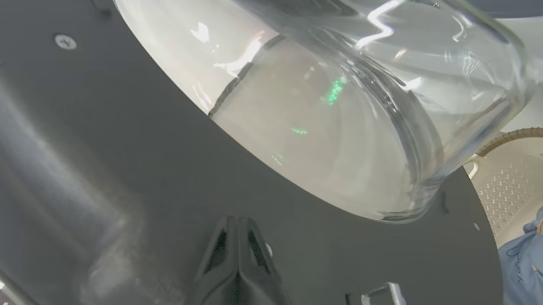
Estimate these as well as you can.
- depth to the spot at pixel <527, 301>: 42.4 cm.
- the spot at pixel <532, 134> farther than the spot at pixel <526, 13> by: 13.6 cm.
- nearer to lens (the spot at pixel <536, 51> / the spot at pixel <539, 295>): The spot at pixel <536, 51>.
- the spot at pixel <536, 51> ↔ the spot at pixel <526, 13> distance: 6.1 cm.
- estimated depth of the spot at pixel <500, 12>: 29.7 cm.
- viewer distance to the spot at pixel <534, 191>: 48.5 cm.
